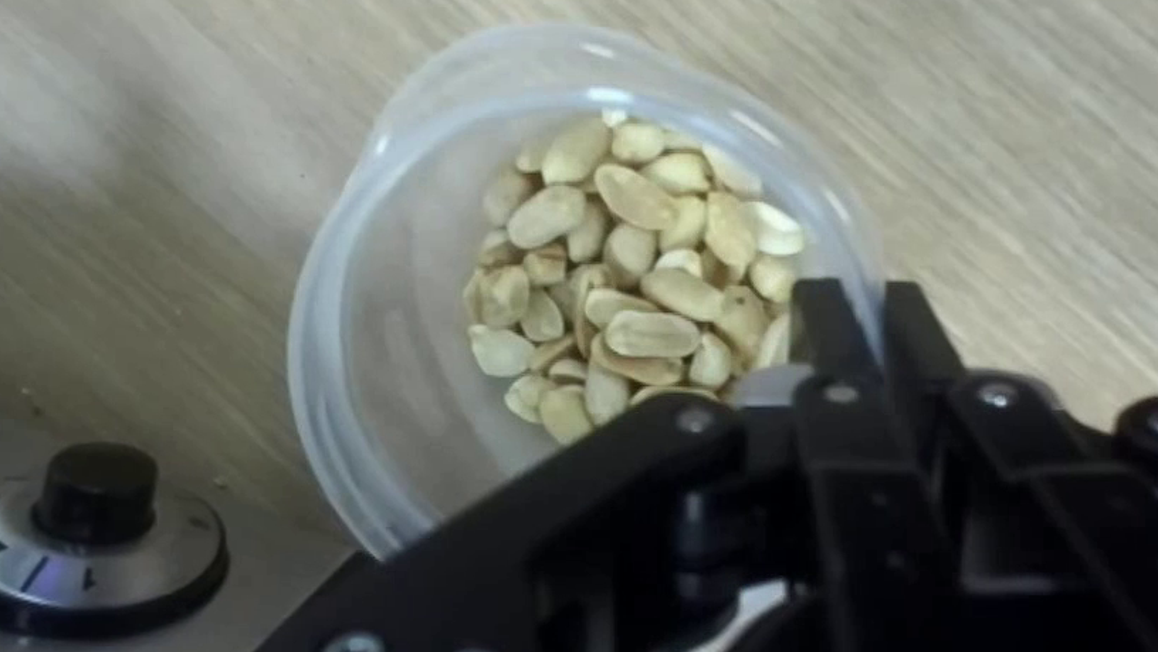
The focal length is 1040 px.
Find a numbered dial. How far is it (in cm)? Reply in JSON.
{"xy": [94, 497], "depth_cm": 19.7}
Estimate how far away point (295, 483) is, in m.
0.25
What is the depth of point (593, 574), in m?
0.10
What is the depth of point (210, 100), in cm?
23.9
